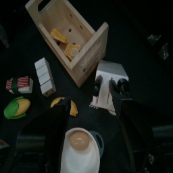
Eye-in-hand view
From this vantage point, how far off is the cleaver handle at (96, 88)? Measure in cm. Somewhere near 18.7 centimeters.
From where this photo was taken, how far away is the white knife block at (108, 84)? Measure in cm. The camera is 22.4 centimeters from the white knife block at (108, 84).
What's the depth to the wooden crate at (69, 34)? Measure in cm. About 38.2 centimeters from the camera.
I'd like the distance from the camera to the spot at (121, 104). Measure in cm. Estimated at 11.6 centimeters.
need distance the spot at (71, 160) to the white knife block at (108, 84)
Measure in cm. Estimated: 21.1 centimeters.
